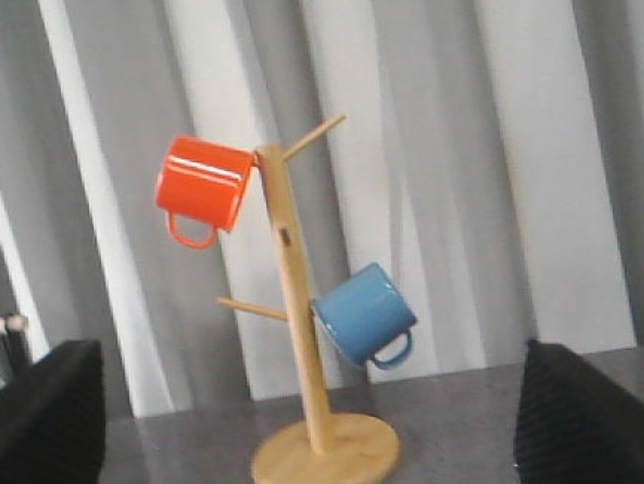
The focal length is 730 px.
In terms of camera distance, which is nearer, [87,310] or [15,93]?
[15,93]

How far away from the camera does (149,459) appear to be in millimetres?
726

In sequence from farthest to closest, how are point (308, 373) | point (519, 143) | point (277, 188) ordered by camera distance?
point (519, 143), point (308, 373), point (277, 188)

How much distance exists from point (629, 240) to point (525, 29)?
238mm

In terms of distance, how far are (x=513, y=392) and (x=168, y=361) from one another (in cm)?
37.2

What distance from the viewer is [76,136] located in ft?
2.48

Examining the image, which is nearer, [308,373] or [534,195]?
[308,373]

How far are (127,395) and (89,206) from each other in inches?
8.87

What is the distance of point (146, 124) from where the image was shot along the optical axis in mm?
783

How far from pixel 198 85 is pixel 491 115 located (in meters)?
0.30

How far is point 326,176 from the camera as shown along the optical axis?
77.8cm

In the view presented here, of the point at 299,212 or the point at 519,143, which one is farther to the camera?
the point at 299,212

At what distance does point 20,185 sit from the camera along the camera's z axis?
2.636 feet

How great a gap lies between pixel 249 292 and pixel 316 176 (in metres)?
0.15

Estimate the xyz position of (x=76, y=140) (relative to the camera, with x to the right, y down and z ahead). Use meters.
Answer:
(-0.255, -0.105, 0.756)

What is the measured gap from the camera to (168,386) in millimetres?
824

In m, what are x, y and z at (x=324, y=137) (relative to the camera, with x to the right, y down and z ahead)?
(0.003, -0.109, 0.764)

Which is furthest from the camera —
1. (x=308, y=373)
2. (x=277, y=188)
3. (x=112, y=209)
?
(x=112, y=209)

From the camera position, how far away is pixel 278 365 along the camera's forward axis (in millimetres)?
827

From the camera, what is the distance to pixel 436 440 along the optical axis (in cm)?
65.8

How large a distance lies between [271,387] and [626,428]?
0.77 metres

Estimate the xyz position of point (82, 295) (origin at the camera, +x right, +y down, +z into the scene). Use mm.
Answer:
(-277, 62, 847)

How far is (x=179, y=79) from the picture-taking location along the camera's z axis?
76.9 cm
